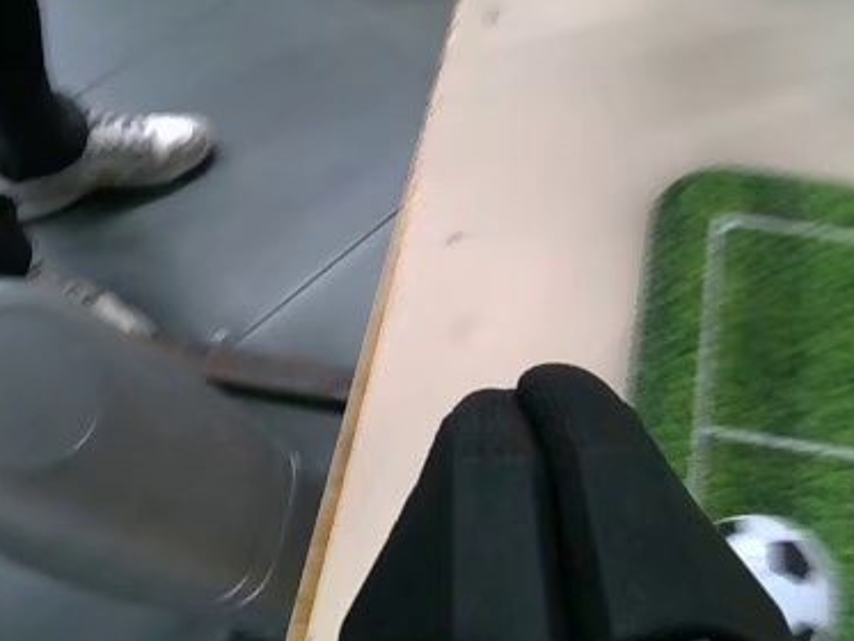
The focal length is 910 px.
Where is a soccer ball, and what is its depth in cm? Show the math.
Position in the image: (791, 564)
Edge pixels: (757, 516), (834, 632)
Apparent span = sqrt((834 - 757)**2 + (632 - 516)**2) = 139 px
True span ~ 2.1 cm
Depth = focal length * true span / apparent span = 910 * 2.1 / 139 = 13.7 cm
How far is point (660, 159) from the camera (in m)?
0.193
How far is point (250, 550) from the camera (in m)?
0.372
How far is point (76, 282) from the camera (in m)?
1.020
